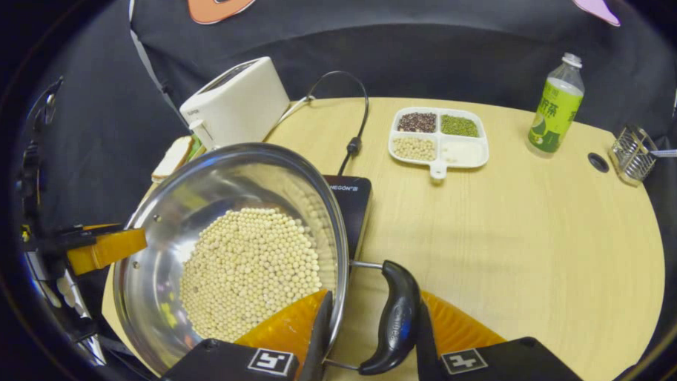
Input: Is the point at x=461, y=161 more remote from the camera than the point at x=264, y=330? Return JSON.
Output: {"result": true}
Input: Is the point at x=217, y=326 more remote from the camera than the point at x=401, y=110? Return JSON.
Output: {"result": false}
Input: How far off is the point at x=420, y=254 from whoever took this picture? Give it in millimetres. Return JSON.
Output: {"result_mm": 256}
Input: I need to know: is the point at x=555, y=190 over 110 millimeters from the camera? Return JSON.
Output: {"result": true}
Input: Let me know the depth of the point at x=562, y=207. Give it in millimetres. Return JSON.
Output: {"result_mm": 229}
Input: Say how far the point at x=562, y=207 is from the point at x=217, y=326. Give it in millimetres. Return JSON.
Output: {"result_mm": 470}
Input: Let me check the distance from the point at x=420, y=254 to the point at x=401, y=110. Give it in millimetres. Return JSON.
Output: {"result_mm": 310}
